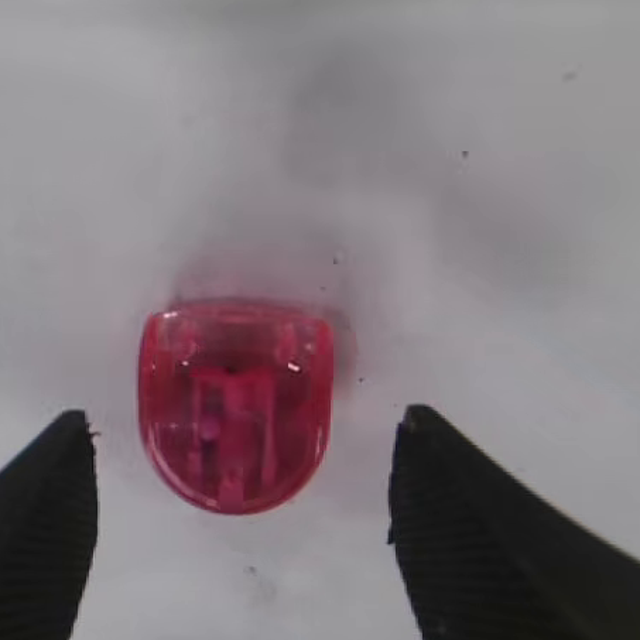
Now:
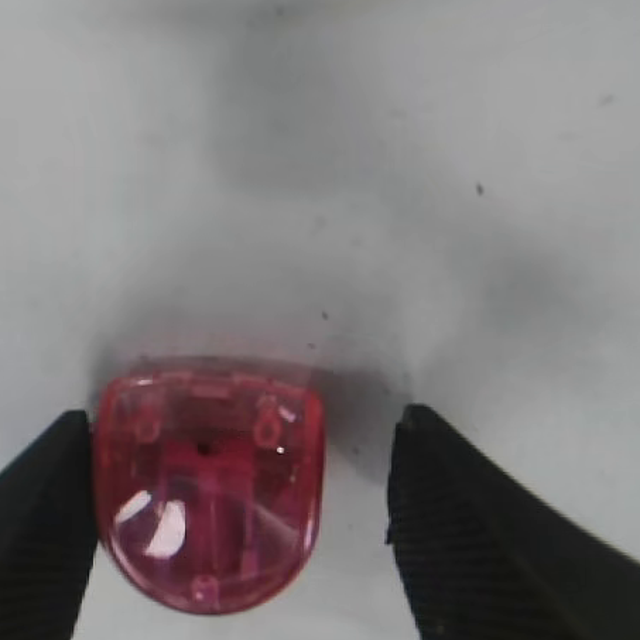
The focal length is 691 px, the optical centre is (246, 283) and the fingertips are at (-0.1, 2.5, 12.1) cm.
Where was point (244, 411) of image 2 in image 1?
[266, 336]
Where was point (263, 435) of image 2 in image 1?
[282, 356]
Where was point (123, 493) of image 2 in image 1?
[162, 403]
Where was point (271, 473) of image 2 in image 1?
[289, 390]
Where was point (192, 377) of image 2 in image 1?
[221, 310]
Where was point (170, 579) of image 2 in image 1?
[201, 481]
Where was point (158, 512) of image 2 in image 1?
[192, 420]
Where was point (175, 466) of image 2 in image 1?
[207, 382]
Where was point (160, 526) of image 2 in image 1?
[193, 432]
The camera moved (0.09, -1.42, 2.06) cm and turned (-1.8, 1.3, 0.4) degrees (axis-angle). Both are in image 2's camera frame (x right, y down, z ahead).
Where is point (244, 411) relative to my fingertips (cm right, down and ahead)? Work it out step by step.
In image 1: (266, 336)
Lens distortion: small
With the camera's turn undone = (266, 336) rotated by (1.8, -1.3, -0.4) degrees = (251, 314)
Disparity in y = 314 - 411 = -97 px
Pixels from centre = 314 - 283 = 31 px
Depth = (focal length · move down - pixels from centre · move ahead) / disparity = (691 · (-1.42) - 31 · 2.06) / (-97) = (-981.22 - 63.86) / (-97) = -1045.08 / (-97) = 10.8 cm
Right of the camera = (x - centre x) · depth / focal length = (244 - 246) · 10.8 / 691 = 0.0 cm
Down from the camera = (y - centre y) · depth / focal length = (411 - 283) · 10.8 / 691 = 2.0 cm
From the fingertips = (right, down, depth) - fingertips = (0.0, 2.0, 10.8) - (-0.1, 2.5, 12.1) = (0.1, -0.5, -1.3) cm
Between the fingers? maybe
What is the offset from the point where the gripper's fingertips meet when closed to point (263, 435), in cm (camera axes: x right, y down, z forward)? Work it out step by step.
In image 1: (282, 356)
Lens distortion: small
With the camera's turn undone = (282, 356) rotated by (1.8, -1.3, -0.4) degrees = (267, 334)
Disparity in y = 334 - 435 = -101 px
Pixels from centre = 334 - 283 = 51 px
Depth = (focal length · move down - pixels from centre · move ahead) / disparity = (691 · (-1.42) - 51 · 2.06) / (-101) = (-981.22 - 105.06) / (-101) = -1086.28 / (-101) = 10.8 cm
Right of the camera = (x - centre x) · depth / focal length = (263 - 246) · 10.8 / 691 = 0.3 cm
Down from the camera = (y - centre y) · depth / focal length = (435 - 283) · 10.8 / 691 = 2.4 cm
From the fingertips = (right, down, depth) - fingertips = (0.3, 2.4, 10.8) - (-0.1, 2.5, 12.1) = (0.4, -0.1, -1.3) cm
Between the fingers? yes
